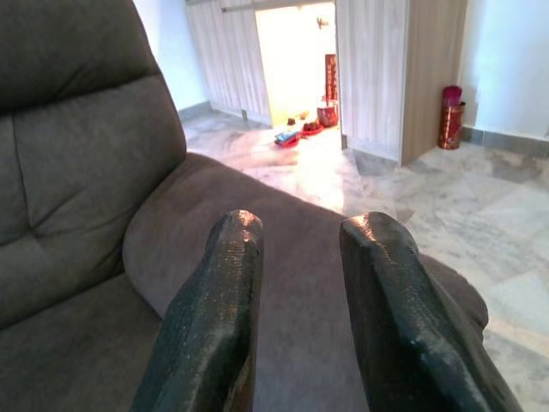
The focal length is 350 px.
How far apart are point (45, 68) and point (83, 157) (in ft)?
0.510

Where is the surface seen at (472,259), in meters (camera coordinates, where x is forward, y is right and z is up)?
(1.172, 0.659, -0.182)

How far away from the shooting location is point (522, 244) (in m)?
1.204

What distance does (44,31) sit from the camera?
22.35 inches

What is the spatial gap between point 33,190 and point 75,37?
27.3 centimetres

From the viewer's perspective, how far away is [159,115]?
71.1 cm

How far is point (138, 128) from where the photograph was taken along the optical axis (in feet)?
2.212

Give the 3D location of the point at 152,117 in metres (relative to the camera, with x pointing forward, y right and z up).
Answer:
(0.697, -0.252, 0.178)

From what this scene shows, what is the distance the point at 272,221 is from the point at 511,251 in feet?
3.470

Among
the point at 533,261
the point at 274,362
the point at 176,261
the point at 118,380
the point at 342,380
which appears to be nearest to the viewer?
the point at 342,380

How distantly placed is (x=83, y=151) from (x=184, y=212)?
21.9 cm

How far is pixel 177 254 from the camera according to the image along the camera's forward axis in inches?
21.04

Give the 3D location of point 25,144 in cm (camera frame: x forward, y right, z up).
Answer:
(58.1, -42.4, 10.3)

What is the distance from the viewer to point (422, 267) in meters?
0.069

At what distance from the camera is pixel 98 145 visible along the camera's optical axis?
0.632m

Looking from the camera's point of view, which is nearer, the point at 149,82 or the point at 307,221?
the point at 307,221

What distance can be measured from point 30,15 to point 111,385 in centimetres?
57.4

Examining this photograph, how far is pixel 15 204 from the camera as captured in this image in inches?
22.62

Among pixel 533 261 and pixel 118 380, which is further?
pixel 533 261

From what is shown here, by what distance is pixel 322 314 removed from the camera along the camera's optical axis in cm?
36.9

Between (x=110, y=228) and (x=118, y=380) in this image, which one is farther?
(x=110, y=228)

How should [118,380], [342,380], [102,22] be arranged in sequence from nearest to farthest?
[342,380] < [118,380] < [102,22]

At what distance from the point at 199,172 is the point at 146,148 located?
113 mm
